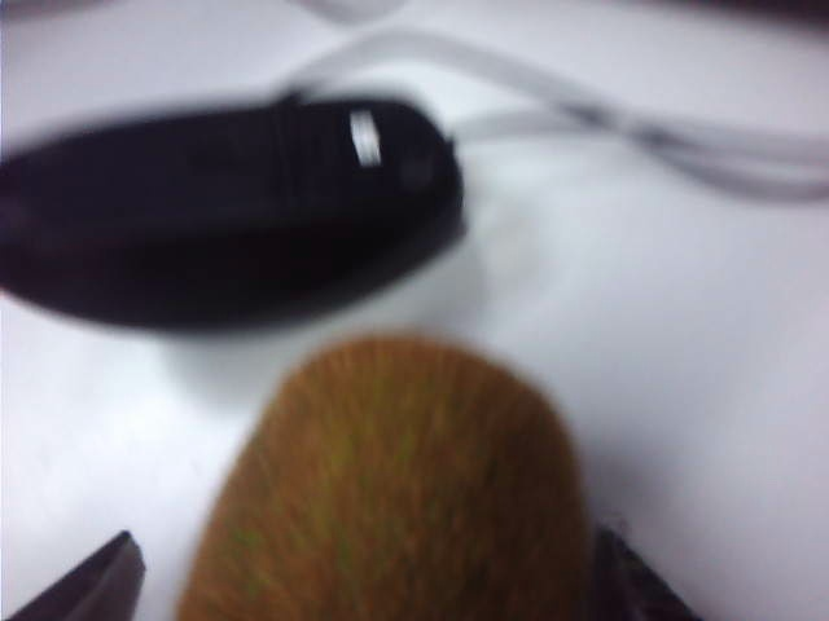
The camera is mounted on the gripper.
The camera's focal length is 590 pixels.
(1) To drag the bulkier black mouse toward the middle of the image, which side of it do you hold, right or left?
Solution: right
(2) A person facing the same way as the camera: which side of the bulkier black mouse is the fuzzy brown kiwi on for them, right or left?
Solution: right
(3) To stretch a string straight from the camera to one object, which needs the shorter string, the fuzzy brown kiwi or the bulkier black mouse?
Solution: the fuzzy brown kiwi
